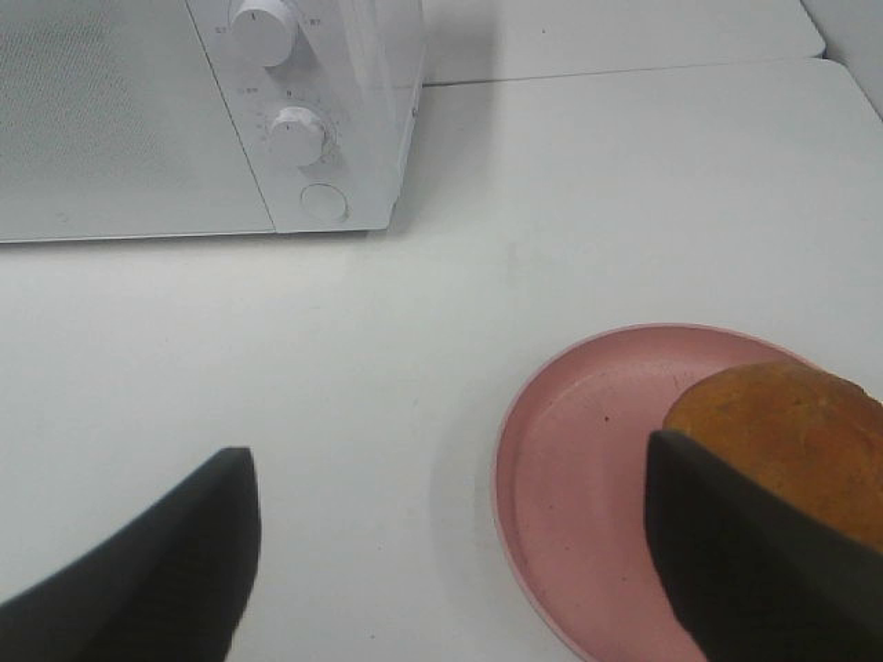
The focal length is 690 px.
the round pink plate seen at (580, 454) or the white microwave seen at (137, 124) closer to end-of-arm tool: the round pink plate
